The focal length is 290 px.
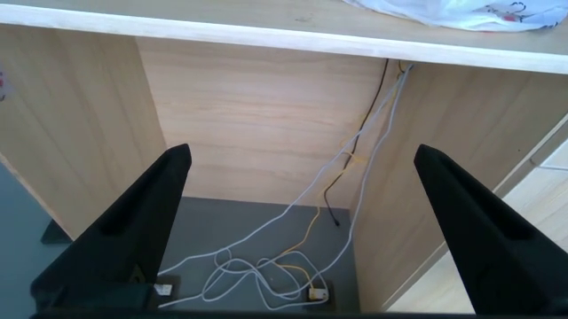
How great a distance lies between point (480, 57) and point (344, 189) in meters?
0.99

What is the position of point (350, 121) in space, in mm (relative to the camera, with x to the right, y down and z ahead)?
(213, -170, 988)

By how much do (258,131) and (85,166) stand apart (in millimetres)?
526

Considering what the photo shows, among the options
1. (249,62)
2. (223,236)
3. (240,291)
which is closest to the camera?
(249,62)

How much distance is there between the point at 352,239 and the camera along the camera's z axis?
48.75 inches

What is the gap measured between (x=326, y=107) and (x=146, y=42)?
0.55 m

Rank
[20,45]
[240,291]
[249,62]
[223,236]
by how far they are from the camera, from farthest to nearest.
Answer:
1. [223,236]
2. [240,291]
3. [249,62]
4. [20,45]

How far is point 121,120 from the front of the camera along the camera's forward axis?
0.79 meters

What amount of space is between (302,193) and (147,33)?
3.457 ft

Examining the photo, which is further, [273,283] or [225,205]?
[225,205]

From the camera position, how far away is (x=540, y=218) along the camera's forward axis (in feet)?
1.63

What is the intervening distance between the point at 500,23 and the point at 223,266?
1.09 meters

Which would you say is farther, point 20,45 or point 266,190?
point 266,190

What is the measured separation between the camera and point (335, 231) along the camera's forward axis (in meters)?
1.26

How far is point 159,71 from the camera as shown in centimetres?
88.7

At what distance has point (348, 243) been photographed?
1231 mm

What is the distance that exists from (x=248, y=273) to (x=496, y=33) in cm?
105.1

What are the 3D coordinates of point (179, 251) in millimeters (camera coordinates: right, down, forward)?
(-405, 297, 1176)

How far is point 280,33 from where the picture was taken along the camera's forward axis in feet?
0.81

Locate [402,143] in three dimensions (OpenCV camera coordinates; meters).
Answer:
(0.325, -0.084, 0.837)

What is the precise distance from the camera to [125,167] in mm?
837

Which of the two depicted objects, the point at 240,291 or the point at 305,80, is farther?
the point at 240,291

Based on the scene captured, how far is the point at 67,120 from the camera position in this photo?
604mm
